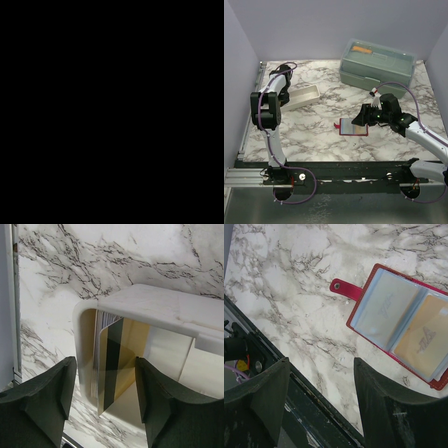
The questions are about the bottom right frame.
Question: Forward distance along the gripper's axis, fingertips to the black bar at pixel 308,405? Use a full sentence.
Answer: The along-axis distance from the fingertips to the black bar at pixel 308,405 works out to 54 millimetres.

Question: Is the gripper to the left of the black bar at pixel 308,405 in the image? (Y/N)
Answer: N.

